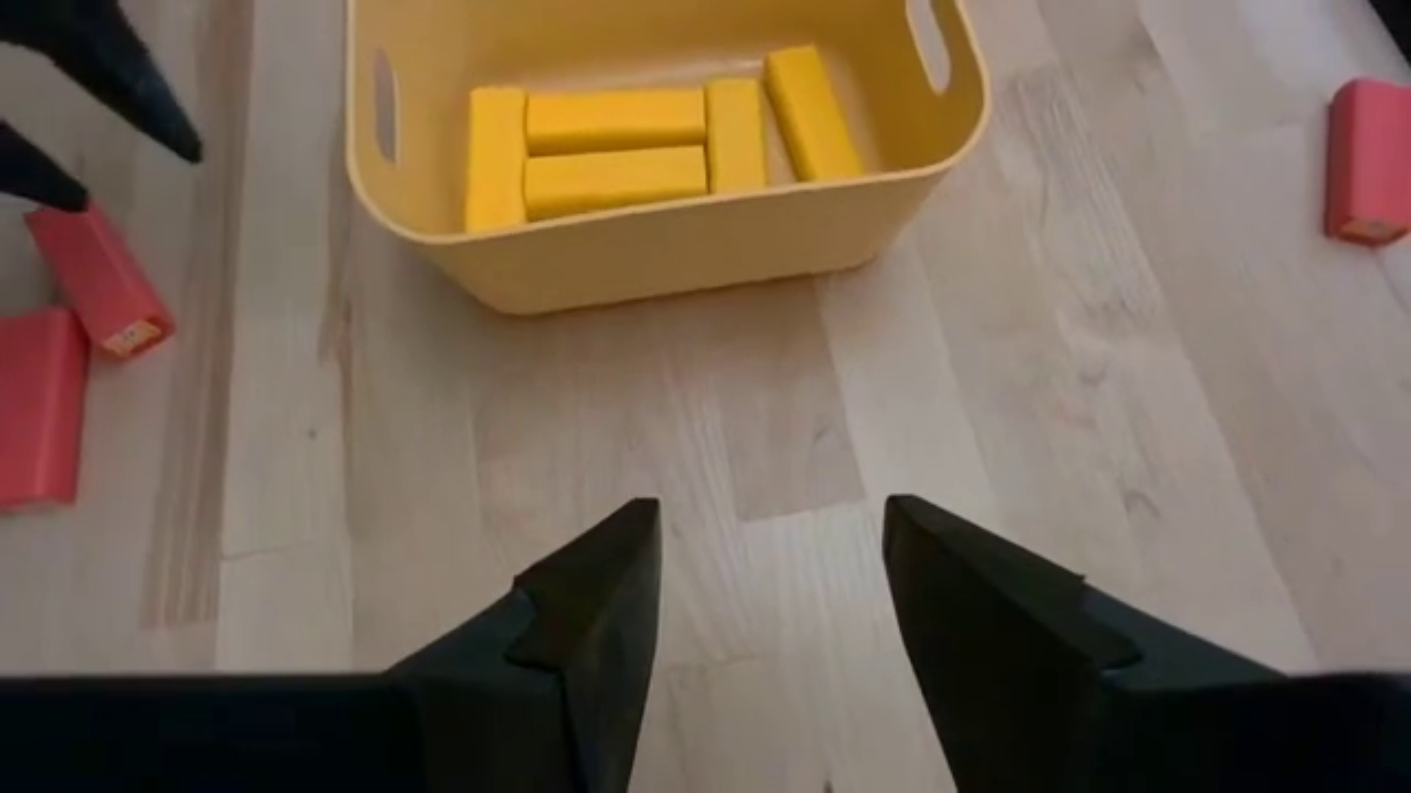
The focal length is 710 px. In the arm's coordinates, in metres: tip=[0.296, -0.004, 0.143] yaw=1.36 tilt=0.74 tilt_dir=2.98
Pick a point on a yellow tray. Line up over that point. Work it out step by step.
Yellow tray: pixel (433, 47)
Where the gripper would land: (755, 610)
Offset right in the picture ≈ -0.123 m
Offset up in the picture ≈ 0.207 m
Picture right, in the arm's axes = (cos(yaw), sin(yaw)) = (cos(1.36), sin(1.36)) = (0.209, 0.978)
Picture up, in the arm's axes = (-sin(yaw), cos(yaw)) = (-0.978, 0.209)
Move = offset right × picture right + offset up × picture up = -0.123 × (0.209, 0.978) + 0.207 × (-0.978, 0.209) = (-0.228, -0.077) m
Goal = tip + move = (0.296, -0.004) + (-0.228, -0.077) = (0.068, -0.081) m
Length of the move = √((-0.228)² + (-0.077)²) = 0.241 m
Lined up already (within 0.02 m)? 0.241 ≥ 0.02, so no
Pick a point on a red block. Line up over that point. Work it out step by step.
Red block: pixel (104, 285)
Where the gripper would land: (755, 610)
Offset right in the picture ≈ -0.250 m
Offset up in the picture ≈ 0.117 m
Picture right, in the arm's axes = (cos(yaw), sin(yaw)) = (cos(1.36), sin(1.36)) = (0.209, 0.978)
Picture up, in the arm's axes = (-sin(yaw), cos(yaw)) = (-0.978, 0.209)
Move = offset right × picture right + offset up × picture up = -0.250 × (0.209, 0.978) + 0.117 × (-0.978, 0.209) = (-0.167, -0.220) m
Goal = tip + move = (0.296, -0.004) + (-0.167, -0.220) = (0.129, -0.224) m
Length of the move = √((-0.167)² + (-0.220)²) = 0.276 m
Lined up already (within 0.02 m)? 0.276 ≥ 0.02, so no
